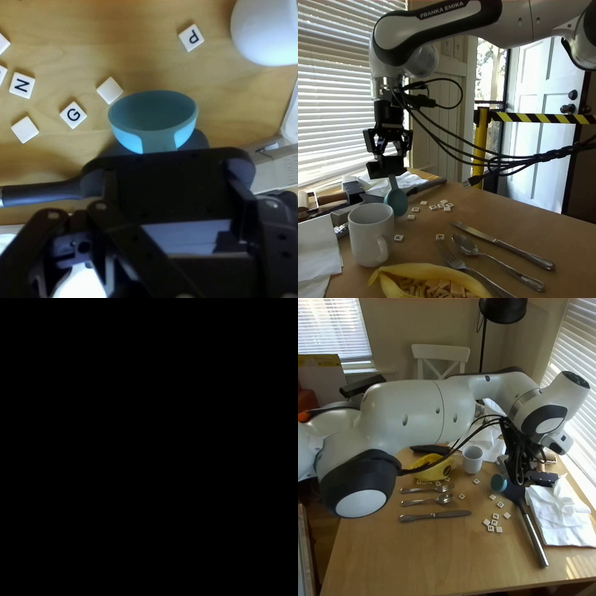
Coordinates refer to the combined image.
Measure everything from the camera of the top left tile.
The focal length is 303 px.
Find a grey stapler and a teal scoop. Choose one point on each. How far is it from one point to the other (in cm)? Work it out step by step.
Grey stapler: pixel (280, 165), depth ~ 25.8 cm
Teal scoop: pixel (152, 120), depth ~ 21.0 cm
Gap in the image plane ~ 12.0 cm
Depth gap = 25.8 - 21.0 = 4.8 cm
Straight-line distance = sqrt(gap in the image plane**2 + depth gap**2) = sqrt(12.0**2 + 4.8**2) = 12.9 cm
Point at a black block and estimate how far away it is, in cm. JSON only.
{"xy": [173, 182], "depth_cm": 14.5}
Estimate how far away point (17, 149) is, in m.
0.28
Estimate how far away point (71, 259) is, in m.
0.12
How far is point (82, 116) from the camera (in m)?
0.28
